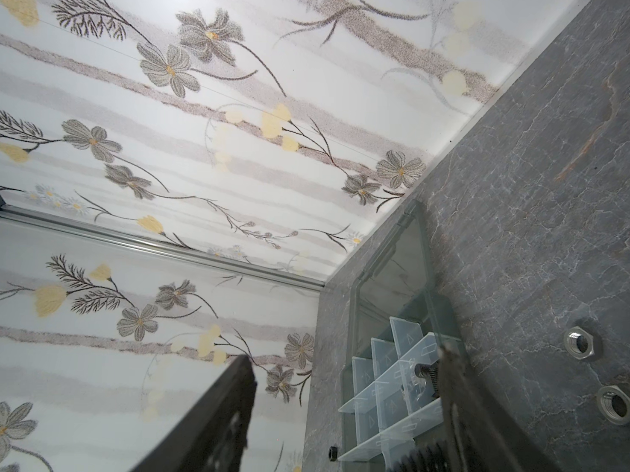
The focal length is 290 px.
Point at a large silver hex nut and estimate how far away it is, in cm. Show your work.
Position in the image: (620, 409)
Opposite edges: (608, 419), (628, 395)
Size in pixels = √((628 - 608)² + (419 - 395)²) = 31 px
Actual size ≈ 2.5 cm
Depth = focal length × actual size / size in pixels = 290 × 2.5 / 31 = 23.4 cm
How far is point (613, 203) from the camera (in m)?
0.264
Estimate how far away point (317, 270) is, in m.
1.017
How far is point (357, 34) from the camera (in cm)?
44.8
